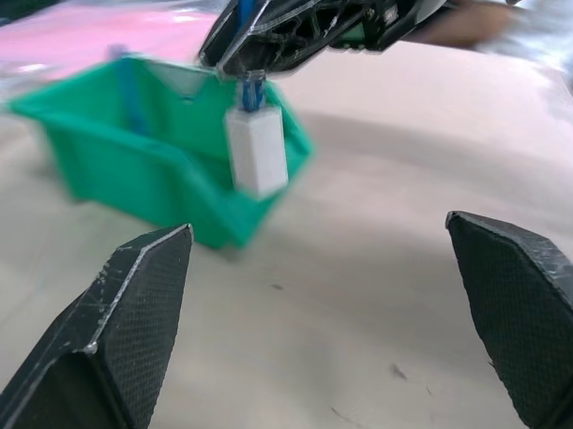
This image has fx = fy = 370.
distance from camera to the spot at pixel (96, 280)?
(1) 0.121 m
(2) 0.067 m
2
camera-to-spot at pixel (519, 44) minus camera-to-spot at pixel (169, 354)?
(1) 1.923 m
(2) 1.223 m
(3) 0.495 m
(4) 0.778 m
4
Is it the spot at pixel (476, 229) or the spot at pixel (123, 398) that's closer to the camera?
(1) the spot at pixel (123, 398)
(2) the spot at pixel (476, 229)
1
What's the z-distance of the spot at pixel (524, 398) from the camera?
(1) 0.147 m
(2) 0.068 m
2
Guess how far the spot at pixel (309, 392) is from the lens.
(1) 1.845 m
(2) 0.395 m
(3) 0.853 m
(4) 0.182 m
4
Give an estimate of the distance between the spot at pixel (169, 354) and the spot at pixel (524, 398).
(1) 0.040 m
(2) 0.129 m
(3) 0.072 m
3
